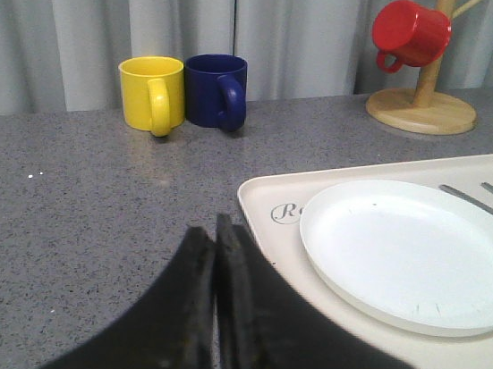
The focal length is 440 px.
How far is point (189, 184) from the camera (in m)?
0.487
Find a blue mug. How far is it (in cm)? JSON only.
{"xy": [216, 77], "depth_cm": 57.2}
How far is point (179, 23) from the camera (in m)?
0.650
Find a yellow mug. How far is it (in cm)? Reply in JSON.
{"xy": [152, 79], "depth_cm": 56.4}
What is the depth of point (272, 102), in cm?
69.9
